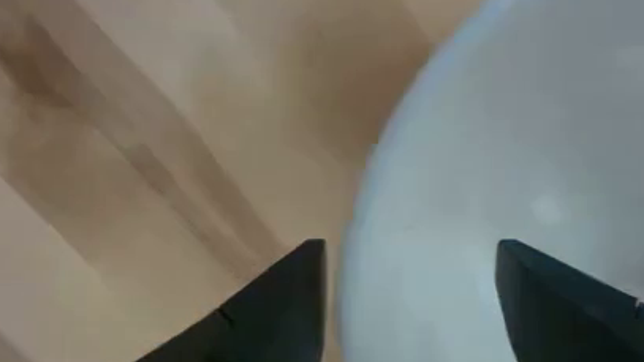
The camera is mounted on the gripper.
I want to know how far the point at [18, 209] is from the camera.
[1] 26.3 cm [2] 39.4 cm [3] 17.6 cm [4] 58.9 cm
[3]
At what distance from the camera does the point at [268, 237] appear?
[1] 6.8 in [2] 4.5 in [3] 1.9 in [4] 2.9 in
[1]
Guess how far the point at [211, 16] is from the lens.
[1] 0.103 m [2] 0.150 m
[2]
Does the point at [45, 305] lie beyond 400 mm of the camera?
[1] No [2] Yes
[1]
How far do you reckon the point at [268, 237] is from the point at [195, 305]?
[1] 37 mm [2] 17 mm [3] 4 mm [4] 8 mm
[1]
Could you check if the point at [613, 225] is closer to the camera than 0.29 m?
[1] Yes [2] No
[1]
